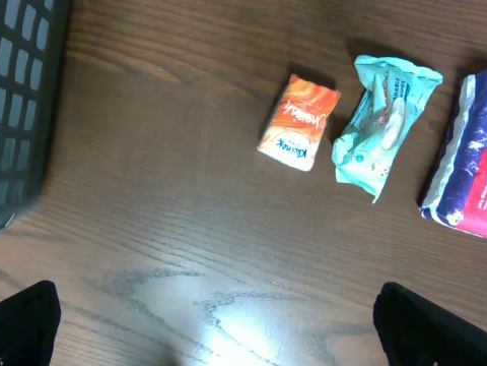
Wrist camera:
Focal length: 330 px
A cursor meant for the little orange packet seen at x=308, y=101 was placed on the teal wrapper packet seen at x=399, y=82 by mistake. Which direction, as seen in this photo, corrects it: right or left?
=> left
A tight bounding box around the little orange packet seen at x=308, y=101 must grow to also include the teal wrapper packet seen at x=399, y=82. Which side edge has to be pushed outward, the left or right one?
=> right
